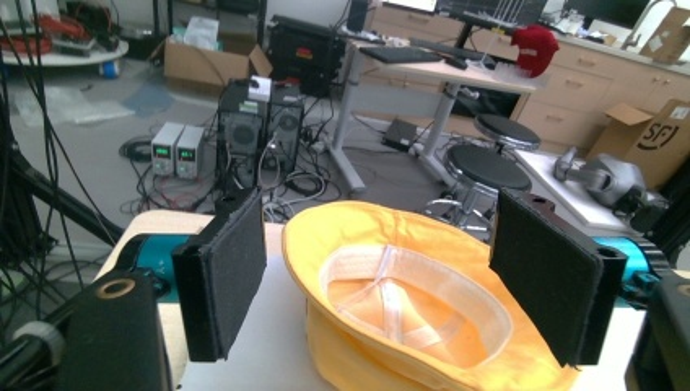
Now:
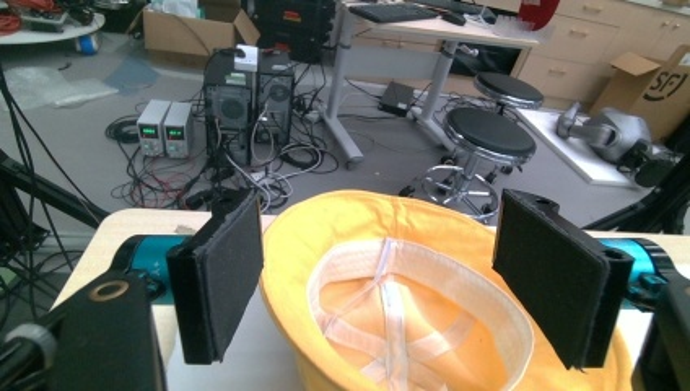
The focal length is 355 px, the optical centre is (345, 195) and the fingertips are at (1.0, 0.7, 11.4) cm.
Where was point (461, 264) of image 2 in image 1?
[453, 270]
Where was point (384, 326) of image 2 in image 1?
[383, 318]
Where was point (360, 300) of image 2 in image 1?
[362, 296]
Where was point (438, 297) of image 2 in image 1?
[432, 299]
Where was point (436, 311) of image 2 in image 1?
[430, 312]
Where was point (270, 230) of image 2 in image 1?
[287, 227]
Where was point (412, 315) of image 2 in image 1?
[408, 310]
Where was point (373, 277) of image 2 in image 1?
[374, 279]
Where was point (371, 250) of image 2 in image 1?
[374, 254]
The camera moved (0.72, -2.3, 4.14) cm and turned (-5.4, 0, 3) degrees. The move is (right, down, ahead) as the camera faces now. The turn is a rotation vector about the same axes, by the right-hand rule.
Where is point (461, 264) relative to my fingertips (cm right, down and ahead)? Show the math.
In image 1: (453, 270)
Lens distortion: small
With the camera's turn undone = (453, 270) rotated by (5.4, 0, -3) degrees = (454, 230)
Parallax in y = 230 − 264 = -34 px
Pixels from centre = 230 − 195 = 35 px
Depth = (focal length × move down − pixels from centre × move ahead) / parallax = (355 × (-2.3) − 35 × 4.14) / (-34) = (-816.5 − 144.9) / (-34) = -961.4 / (-34) = 28.3 cm
Right of the camera = (x − centre x) × depth / focal length = (461 − 345) × 28.3 / 355 = 9.2 cm
Down from the camera = (y − centre y) × depth / focal length = (264 − 195) × 28.3 / 355 = 5.5 cm
From the fingertips = (right, down, depth) − fingertips = (9.2, 5.5, 28.3) − (1.0, 0.7, 11.4) = (8.2, 4.8, 16.9) cm
Is that point where the fingertips would close? no
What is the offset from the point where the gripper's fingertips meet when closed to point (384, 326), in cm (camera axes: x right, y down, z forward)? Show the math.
In image 1: (383, 318)
Lens distortion: small
With the camera's turn undone = (383, 318) rotated by (5.4, 0, -3) degrees = (387, 280)
Parallax in y = 280 − 326 = -46 px
Pixels from centre = 280 − 195 = 85 px
Depth = (focal length × move down − pixels from centre × move ahead) / parallax = (355 × (-2.3) − 85 × 4.14) / (-46) = (-816.5 − 351.9) / (-46) = -1168.4 / (-46) = 25.4 cm
Right of the camera = (x − centre x) × depth / focal length = (384 − 345) × 25.4 / 355 = 2.8 cm
Down from the camera = (y − centre y) × depth / focal length = (326 − 195) × 25.4 / 355 = 9.4 cm
From the fingertips = (right, down, depth) − fingertips = (2.8, 9.4, 25.4) − (1.0, 0.7, 11.4) = (1.8, 8.7, 14.0) cm
Is that point where the fingertips would close? no
